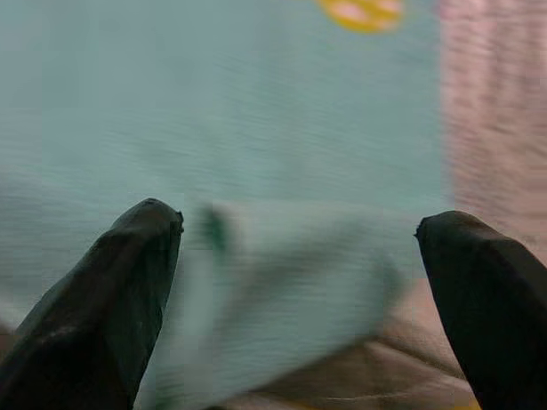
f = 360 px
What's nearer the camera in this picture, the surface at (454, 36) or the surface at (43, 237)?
the surface at (43, 237)

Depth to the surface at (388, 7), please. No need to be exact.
22 centimeters

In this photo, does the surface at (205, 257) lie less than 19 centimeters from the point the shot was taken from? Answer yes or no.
yes

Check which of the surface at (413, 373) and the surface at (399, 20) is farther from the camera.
the surface at (399, 20)

